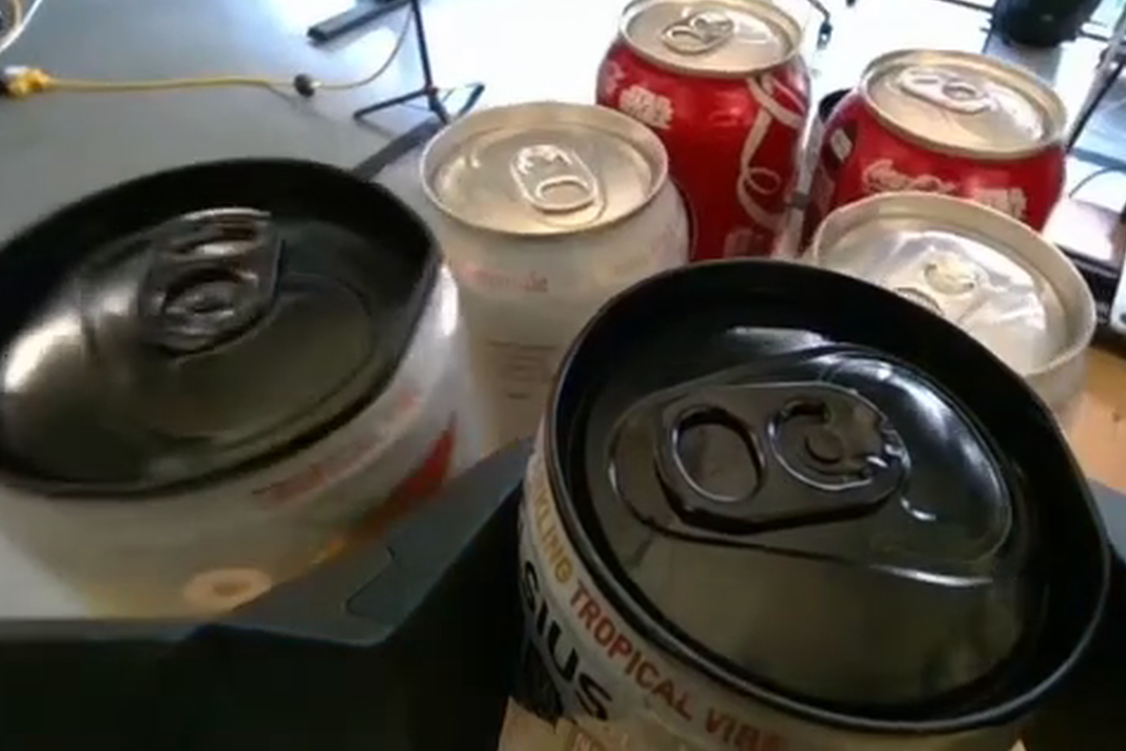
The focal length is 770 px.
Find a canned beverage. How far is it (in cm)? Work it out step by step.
Pixel: (922, 243)
Endpoints: (854, 203), (1086, 352)
Apparent size = sqrt((1086 - 854)**2 + (352 - 203)**2) = 276 px
Actual size ~ 5.3 cm
Depth = focal length * actual size / apparent size = 770 * 5.3 / 276 = 14.8 cm
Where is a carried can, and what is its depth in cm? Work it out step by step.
Pixel: (949, 124)
Endpoints: (823, 140), (1063, 140)
Apparent size = 1063 - 823 = 240 px
Actual size ~ 5.9 cm
Depth = focal length * actual size / apparent size = 770 * 5.9 / 240 = 18.9 cm
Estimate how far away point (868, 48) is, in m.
2.708
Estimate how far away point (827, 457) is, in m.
0.073
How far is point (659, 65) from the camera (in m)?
0.210
